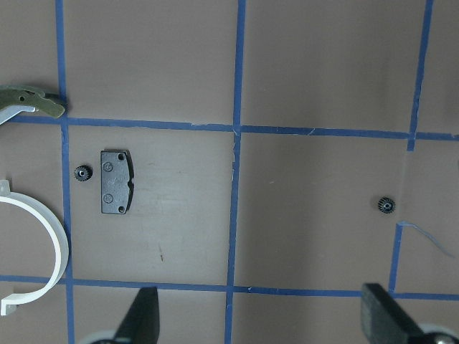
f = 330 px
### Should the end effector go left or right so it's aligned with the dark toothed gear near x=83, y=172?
Left

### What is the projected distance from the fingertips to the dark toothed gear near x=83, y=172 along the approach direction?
12.0 inches

